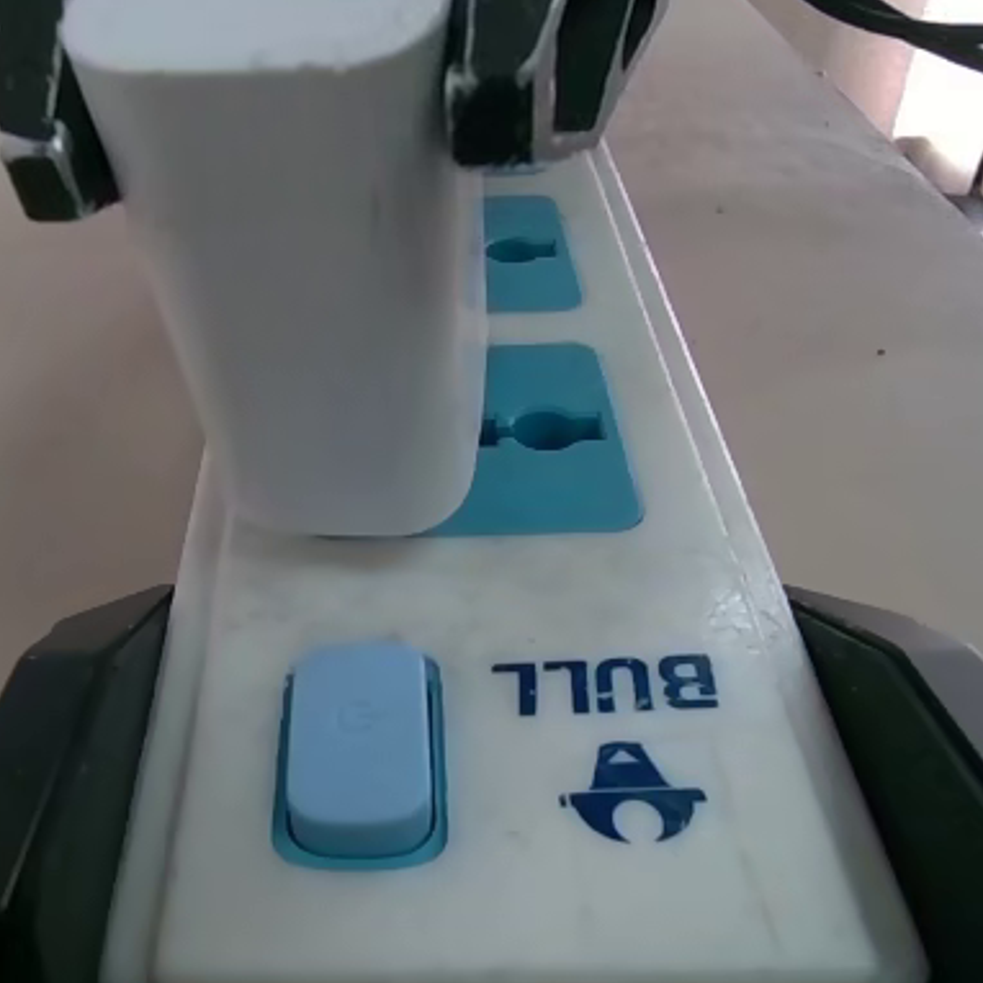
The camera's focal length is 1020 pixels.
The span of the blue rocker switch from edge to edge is 1.2 centimeters.
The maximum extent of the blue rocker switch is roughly 1.7 centimeters.
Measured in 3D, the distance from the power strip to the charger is 4.3 centimeters.
